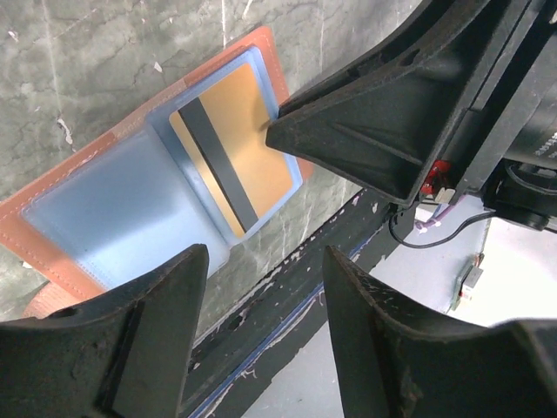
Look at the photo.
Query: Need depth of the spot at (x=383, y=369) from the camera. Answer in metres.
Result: 0.066
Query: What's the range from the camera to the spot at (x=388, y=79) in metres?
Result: 0.139
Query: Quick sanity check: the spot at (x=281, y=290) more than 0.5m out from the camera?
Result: no
